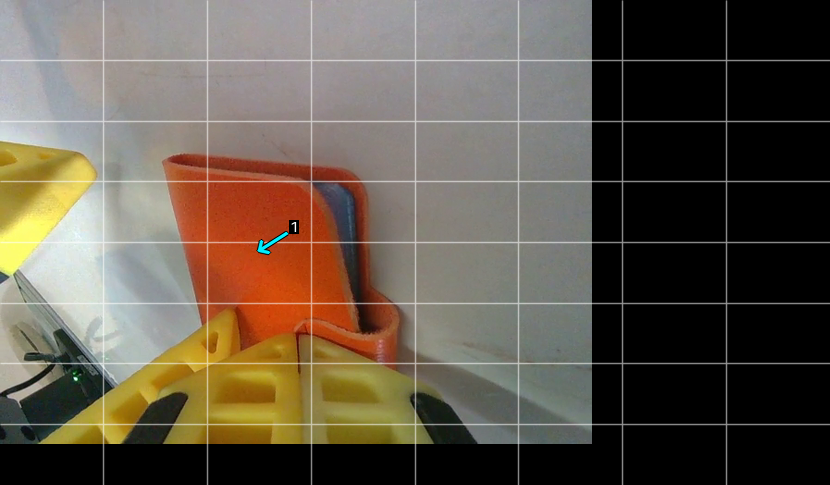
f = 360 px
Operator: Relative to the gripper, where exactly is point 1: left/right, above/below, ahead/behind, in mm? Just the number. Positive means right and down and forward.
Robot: (-11, -22, +15)
